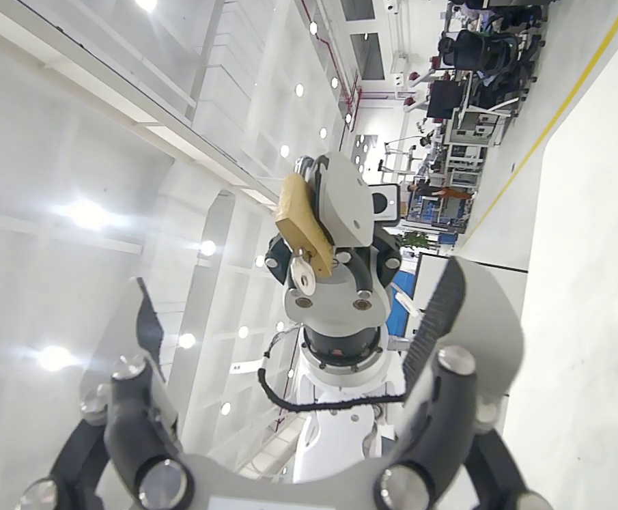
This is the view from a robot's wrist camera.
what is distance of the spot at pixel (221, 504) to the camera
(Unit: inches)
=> Approx. 2.4 inches.
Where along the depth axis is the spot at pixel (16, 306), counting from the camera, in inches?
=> Approx. 108.2 inches.
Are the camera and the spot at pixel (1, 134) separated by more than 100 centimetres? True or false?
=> True.
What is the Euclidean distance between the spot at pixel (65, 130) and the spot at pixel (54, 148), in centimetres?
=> Approx. 22.8 centimetres.
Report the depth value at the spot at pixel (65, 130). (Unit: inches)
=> Approx. 115.8 inches.
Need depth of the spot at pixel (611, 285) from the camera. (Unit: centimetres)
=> Approx. 34.1 centimetres.
